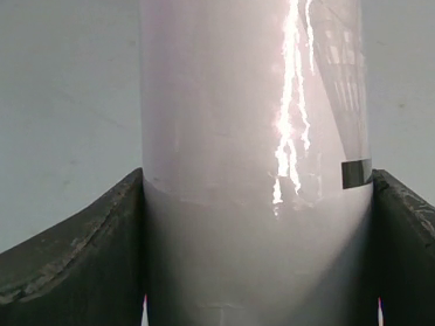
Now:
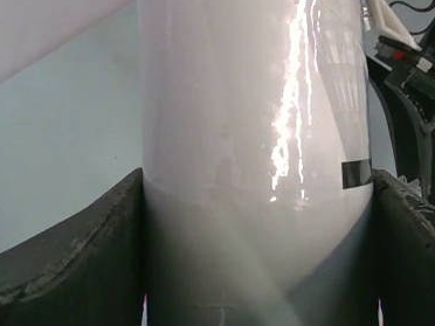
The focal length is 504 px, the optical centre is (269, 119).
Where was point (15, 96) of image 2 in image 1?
out of view
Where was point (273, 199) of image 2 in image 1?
moved
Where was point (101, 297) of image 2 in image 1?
on the gripper
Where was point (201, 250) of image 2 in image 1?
moved
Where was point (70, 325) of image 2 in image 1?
on the gripper
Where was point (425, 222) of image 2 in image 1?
on the gripper
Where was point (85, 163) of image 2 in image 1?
out of view
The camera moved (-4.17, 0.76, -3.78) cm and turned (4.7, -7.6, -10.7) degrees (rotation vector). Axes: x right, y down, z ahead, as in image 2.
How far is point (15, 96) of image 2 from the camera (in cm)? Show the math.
In image 1: out of view, so can't triangulate
Depth ≈ 56.3 cm
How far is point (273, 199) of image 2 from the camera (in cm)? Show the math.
In image 1: it moved, so can't triangulate
Depth ≈ 10.7 cm
